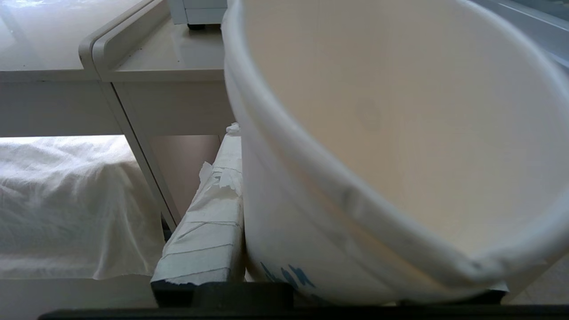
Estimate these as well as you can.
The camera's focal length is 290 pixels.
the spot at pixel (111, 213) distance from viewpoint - 645 mm
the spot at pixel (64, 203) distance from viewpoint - 647 mm
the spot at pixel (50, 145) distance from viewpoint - 689 mm
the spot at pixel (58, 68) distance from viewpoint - 343 mm
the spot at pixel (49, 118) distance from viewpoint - 393 mm
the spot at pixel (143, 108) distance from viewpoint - 384 mm
